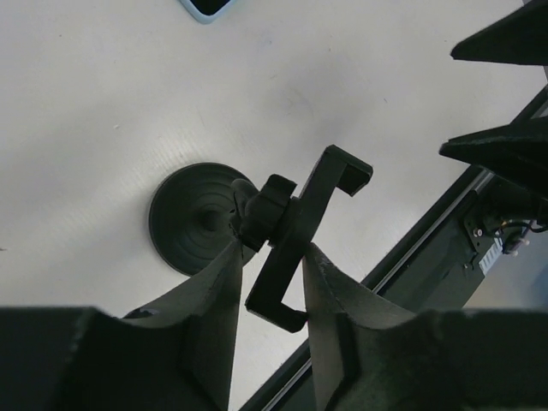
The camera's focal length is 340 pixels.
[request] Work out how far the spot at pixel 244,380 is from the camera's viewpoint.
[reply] Maybe 36.6 centimetres.
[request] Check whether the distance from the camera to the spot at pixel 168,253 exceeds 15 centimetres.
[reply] Yes
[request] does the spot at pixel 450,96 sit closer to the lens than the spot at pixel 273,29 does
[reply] No
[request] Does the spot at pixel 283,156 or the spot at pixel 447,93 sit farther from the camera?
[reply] I'd go with the spot at pixel 447,93.
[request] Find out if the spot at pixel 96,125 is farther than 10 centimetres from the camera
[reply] Yes
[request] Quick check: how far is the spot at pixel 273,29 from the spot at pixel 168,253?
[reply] About 26.1 centimetres apart.
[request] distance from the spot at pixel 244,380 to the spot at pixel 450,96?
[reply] Somewhere around 48.1 centimetres.
